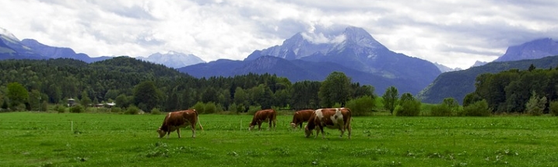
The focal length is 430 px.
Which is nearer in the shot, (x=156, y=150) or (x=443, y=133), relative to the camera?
(x=156, y=150)

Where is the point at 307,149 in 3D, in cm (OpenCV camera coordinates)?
(147, 341, 2220)

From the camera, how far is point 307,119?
41074 millimetres

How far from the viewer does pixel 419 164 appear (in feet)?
56.5

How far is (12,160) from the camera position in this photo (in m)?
20.8

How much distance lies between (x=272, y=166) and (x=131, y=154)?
7.99 metres

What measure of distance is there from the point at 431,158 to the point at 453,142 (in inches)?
280

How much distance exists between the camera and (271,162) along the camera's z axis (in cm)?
1839

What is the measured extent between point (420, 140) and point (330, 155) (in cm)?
888

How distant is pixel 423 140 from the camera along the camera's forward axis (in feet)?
88.1

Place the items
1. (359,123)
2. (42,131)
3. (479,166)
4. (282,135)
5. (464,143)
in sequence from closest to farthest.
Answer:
(479,166), (464,143), (282,135), (42,131), (359,123)

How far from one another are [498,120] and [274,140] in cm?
3980

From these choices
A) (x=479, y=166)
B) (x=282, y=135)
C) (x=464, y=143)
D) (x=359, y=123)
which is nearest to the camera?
(x=479, y=166)

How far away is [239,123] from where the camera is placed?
193 feet

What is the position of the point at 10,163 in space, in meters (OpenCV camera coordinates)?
(-11.39, 3.42, 19.77)

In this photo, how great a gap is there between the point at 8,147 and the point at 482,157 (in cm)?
2499

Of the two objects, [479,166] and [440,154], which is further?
[440,154]

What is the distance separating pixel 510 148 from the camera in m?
21.0

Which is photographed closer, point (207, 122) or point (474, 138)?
point (474, 138)

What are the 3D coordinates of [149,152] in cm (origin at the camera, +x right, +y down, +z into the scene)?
(-618, 333, 2153)

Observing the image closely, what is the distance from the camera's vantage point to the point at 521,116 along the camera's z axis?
220 ft

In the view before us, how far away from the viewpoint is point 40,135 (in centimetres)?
3604

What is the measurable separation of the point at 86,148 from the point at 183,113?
8014mm
